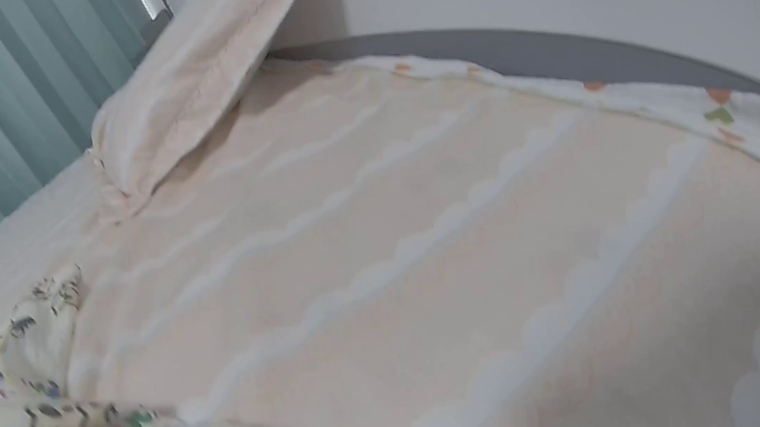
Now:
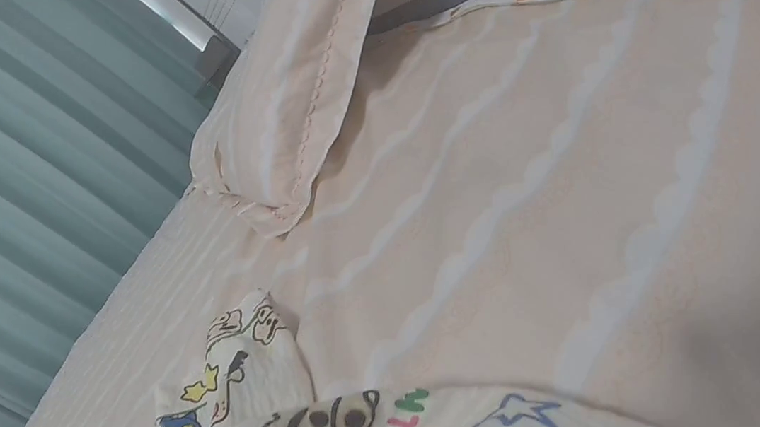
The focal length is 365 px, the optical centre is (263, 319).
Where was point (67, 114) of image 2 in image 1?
[1, 40]
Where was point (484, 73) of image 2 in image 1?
[324, 127]
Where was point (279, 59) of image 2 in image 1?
[169, 63]
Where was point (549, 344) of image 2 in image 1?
[217, 362]
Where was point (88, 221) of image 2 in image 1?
out of view
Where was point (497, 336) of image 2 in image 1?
[190, 347]
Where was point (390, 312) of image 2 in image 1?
[143, 310]
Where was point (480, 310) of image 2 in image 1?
[191, 324]
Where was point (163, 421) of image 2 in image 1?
out of view
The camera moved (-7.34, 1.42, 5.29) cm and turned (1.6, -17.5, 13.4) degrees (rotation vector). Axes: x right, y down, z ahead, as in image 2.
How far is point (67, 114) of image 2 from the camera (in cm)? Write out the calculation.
Match in image 1: (1, 40)
Lens distortion: too large to triangulate
Depth by eye ≈ 117.0 cm
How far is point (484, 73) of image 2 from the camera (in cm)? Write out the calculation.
Match in image 1: (324, 127)
Lens distortion: too large to triangulate
Depth by eye ≈ 23.0 cm
